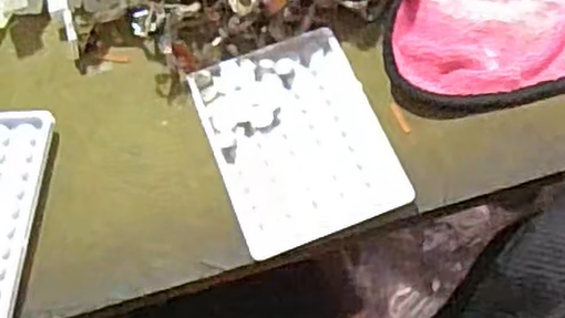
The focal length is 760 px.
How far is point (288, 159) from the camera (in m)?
0.432
